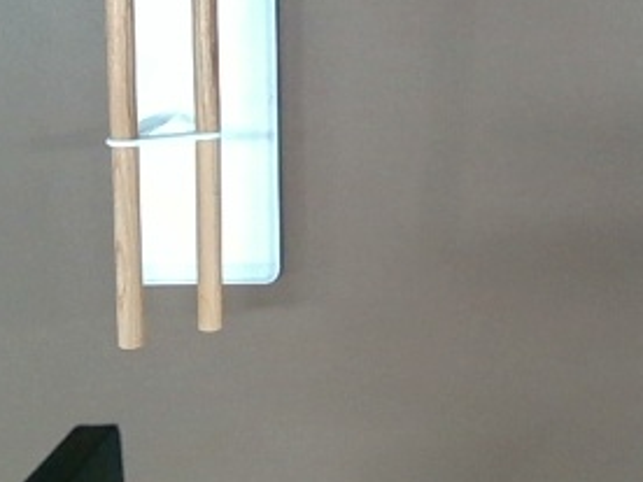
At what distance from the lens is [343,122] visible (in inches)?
25.19

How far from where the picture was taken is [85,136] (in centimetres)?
65.4

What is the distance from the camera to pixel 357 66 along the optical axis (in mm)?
630

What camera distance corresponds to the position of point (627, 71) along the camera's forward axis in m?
0.619

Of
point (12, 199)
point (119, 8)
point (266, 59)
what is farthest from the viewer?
point (12, 199)

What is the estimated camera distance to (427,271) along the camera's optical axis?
0.661 metres

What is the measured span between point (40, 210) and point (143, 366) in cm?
13.3

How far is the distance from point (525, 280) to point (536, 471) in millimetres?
150

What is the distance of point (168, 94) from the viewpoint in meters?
0.627

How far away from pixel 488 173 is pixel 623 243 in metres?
0.114

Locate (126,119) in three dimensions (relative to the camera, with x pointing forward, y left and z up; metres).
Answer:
(0.523, 0.108, 0.069)

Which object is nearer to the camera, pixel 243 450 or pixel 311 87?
pixel 311 87

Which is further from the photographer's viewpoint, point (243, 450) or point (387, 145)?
point (243, 450)

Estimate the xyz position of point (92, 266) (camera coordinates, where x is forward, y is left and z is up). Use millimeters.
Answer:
(675, 161, -16)

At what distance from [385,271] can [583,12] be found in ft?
0.769

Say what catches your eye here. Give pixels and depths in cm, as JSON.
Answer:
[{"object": "white rack tray", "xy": [241, 110], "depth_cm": 62.8}]

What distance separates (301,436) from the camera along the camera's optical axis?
27.35 inches

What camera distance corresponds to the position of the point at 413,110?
63.5 centimetres
